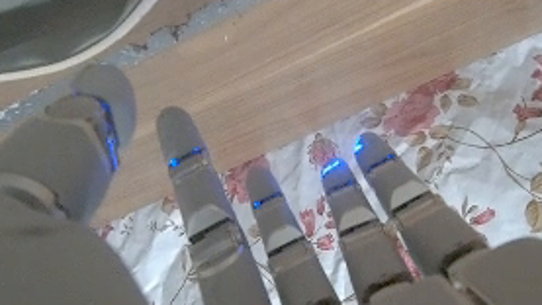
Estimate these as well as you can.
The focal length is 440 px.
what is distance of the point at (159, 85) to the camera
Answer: 33.5 cm
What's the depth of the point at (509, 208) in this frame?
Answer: 40.9 cm
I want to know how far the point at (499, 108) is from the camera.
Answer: 45.2 cm
